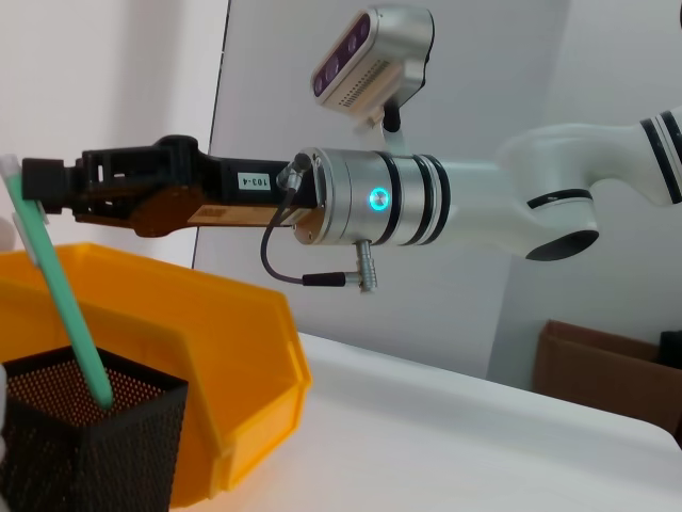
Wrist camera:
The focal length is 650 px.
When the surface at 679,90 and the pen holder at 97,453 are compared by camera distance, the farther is the surface at 679,90.
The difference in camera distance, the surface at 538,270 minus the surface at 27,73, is 249 centimetres.
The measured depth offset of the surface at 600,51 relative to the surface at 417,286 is 192 centimetres.
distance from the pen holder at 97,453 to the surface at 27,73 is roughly 33 centimetres
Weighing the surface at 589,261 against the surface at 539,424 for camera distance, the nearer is the surface at 539,424.
